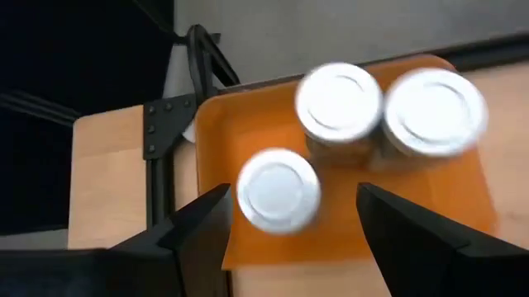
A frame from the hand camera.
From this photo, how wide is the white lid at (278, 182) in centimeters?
4.5 centimetres

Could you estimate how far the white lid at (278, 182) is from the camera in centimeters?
14.4 centimetres

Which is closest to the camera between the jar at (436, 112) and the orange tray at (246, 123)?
the jar

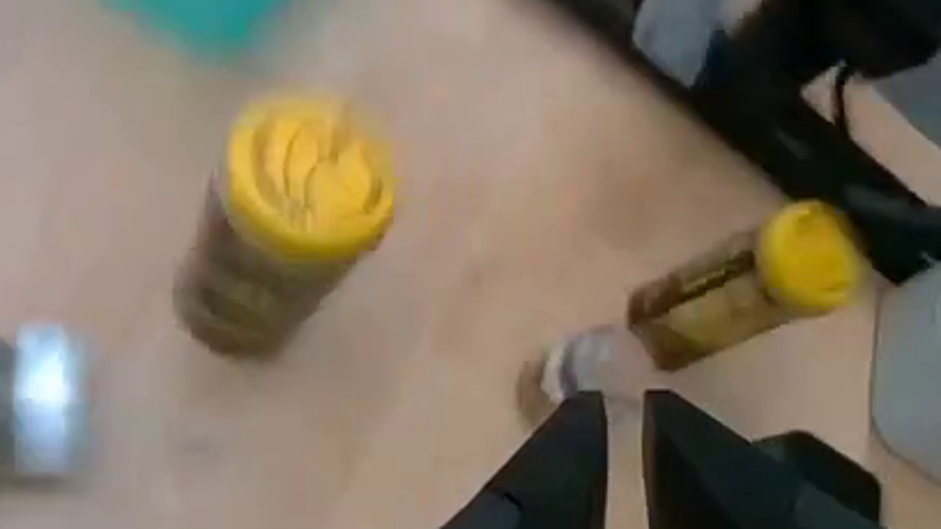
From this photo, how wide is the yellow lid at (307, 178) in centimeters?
4.7 centimetres

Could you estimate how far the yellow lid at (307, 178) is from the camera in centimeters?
20.9 centimetres

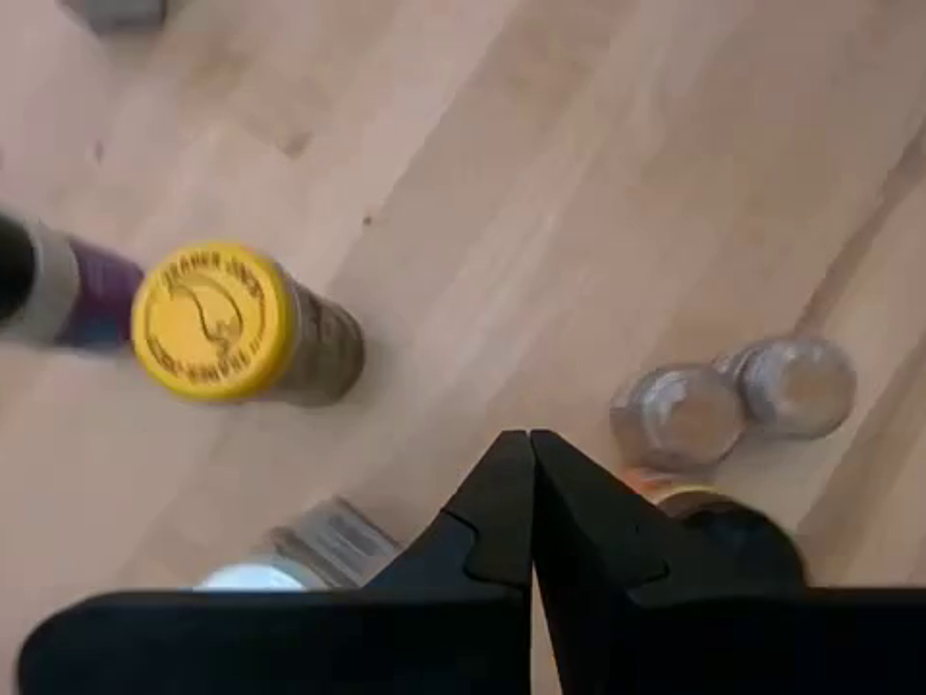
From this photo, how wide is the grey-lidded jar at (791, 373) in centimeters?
3.9 centimetres

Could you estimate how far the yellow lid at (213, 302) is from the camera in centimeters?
18.2 centimetres

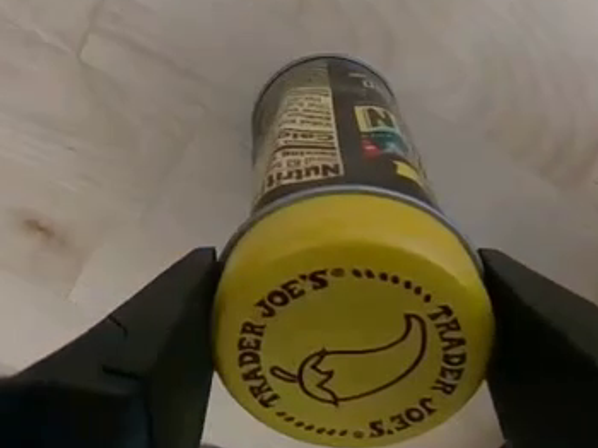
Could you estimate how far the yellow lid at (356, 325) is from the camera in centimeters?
8.7 centimetres

